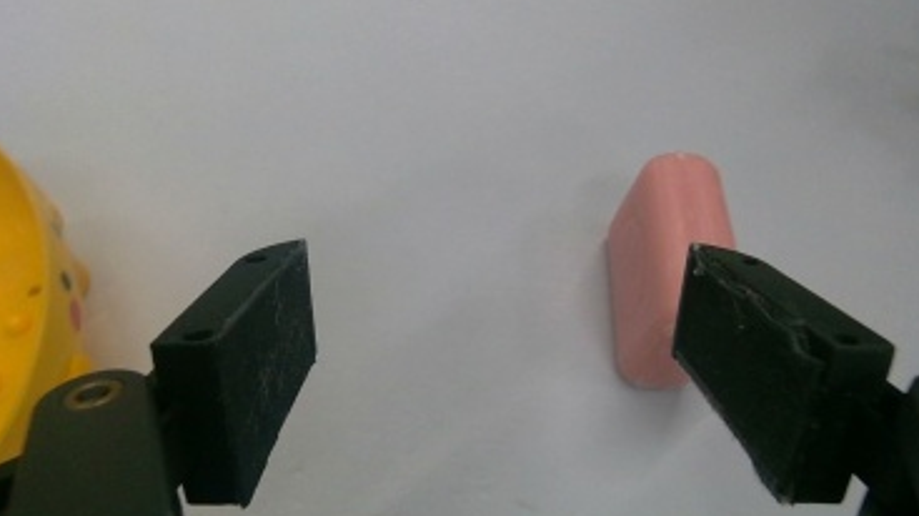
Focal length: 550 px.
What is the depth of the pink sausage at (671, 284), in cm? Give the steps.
True size ≈ 8.6 cm
Opposite edges: (671, 154), (671, 387)
Size in the image = 387 − 154 = 233 px
Distance = focal length × true size ÷ size in the image = 550 × 8.6 ÷ 233 = 20.3 cm
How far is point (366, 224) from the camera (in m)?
0.237
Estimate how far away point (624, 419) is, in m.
0.202
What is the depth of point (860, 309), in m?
0.239
